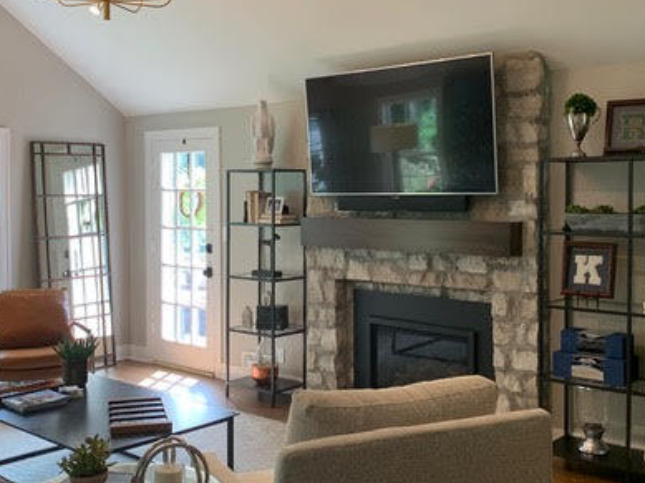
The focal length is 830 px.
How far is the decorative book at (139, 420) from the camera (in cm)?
387.7
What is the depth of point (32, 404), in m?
4.127
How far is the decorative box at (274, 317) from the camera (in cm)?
595.7
